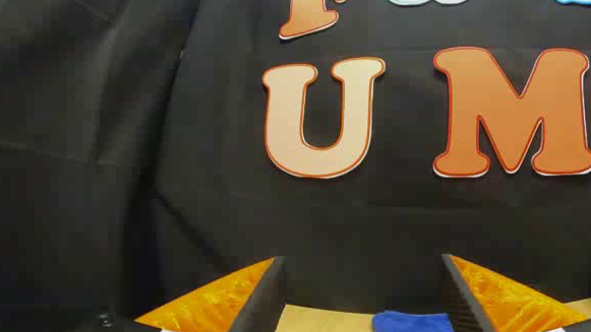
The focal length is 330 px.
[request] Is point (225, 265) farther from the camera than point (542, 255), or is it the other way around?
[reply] point (225, 265)
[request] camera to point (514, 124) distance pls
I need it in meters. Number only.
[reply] 0.588
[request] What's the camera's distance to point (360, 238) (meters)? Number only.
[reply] 0.740
